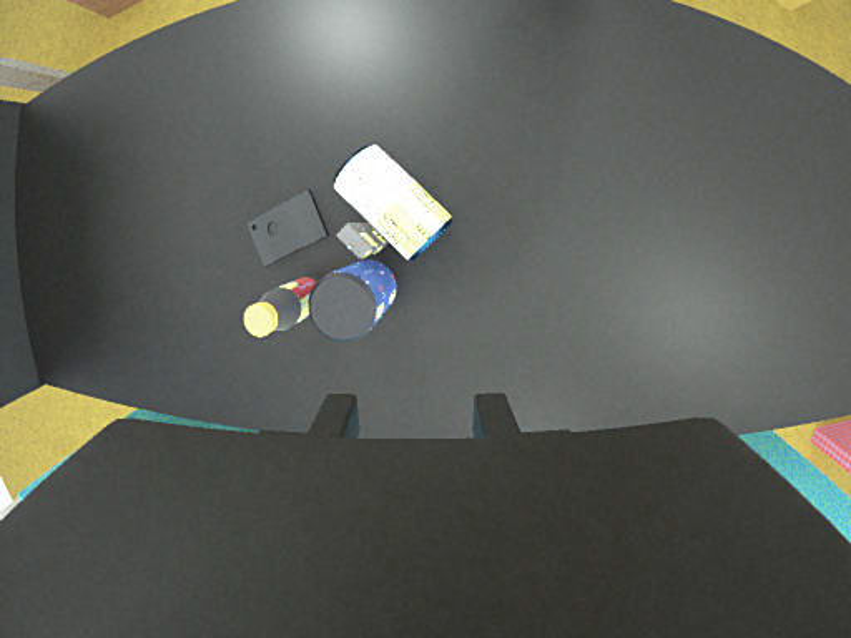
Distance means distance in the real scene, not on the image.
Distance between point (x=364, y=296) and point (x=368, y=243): 5.2 centimeters
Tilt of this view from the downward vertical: 15 deg
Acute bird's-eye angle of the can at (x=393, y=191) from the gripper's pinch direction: 45 deg
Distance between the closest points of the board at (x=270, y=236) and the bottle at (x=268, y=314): 3.3 centimeters
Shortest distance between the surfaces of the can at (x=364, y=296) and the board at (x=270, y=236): 4.6 centimeters
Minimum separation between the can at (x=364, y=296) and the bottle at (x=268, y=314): 2.2 centimeters
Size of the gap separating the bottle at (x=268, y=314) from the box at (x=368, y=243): 7.8 centimeters
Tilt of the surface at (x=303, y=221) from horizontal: 0 deg
